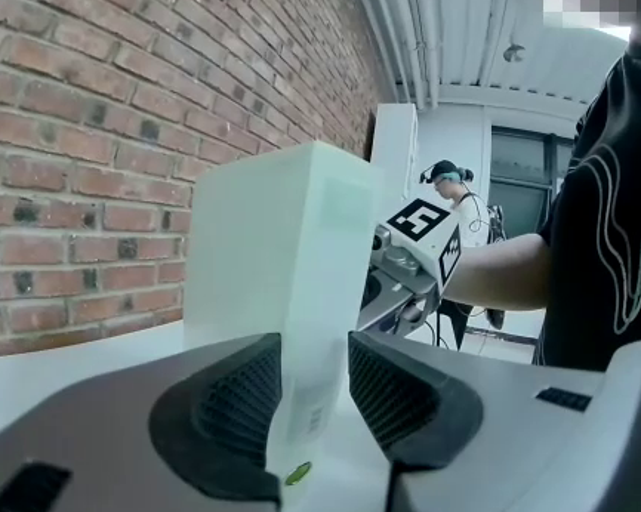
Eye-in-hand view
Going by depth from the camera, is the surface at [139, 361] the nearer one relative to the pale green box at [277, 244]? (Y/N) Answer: N
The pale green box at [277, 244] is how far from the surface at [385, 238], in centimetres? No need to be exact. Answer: My estimate is 15 cm.
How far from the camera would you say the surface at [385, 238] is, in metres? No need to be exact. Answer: Around 0.23 m.
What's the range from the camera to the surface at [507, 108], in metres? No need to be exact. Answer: I'd say 1.88 m.
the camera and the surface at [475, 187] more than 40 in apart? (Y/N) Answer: Y
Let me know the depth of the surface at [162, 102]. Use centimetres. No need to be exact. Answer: Roughly 33 cm from the viewpoint.
